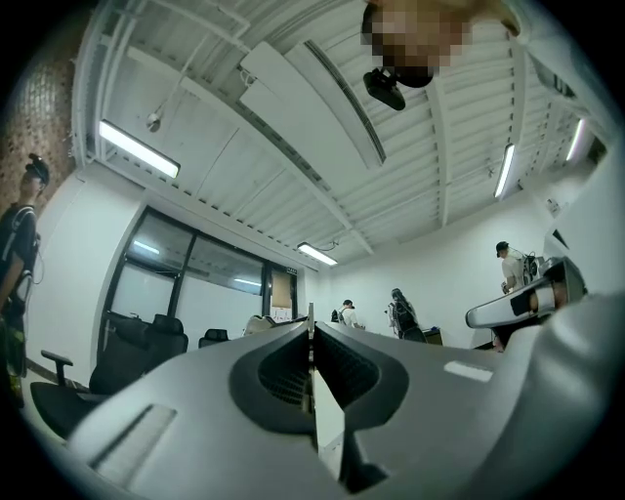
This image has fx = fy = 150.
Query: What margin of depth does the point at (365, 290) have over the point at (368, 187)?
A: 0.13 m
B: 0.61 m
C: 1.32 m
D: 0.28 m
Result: C: 1.32 m
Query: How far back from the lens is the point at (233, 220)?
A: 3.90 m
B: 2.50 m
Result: B: 2.50 m
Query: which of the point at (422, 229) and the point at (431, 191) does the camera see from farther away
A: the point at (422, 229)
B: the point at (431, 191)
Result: A: the point at (422, 229)
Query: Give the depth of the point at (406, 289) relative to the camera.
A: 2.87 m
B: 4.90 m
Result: A: 2.87 m
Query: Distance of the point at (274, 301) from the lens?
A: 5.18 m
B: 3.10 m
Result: B: 3.10 m
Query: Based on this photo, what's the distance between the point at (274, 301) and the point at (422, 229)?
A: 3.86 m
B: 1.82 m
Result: A: 3.86 m
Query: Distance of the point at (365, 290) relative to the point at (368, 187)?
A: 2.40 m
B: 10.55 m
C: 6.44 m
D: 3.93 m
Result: A: 2.40 m
